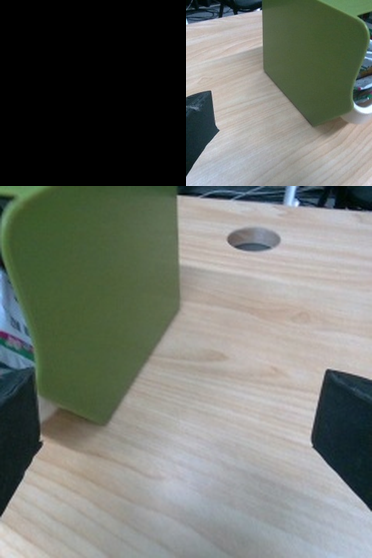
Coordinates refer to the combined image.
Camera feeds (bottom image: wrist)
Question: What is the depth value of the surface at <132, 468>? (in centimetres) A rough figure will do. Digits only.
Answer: 17

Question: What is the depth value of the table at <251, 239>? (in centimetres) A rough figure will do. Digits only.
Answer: 37

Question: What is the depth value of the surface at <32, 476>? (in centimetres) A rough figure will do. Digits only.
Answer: 17

